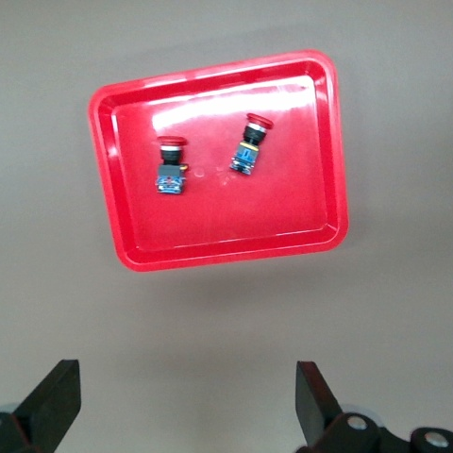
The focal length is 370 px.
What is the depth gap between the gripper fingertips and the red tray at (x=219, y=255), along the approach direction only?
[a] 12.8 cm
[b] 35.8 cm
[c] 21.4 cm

[b] 35.8 cm

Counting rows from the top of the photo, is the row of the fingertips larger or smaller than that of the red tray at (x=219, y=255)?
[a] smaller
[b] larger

[b] larger

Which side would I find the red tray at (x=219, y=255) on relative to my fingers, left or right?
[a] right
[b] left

[a] right

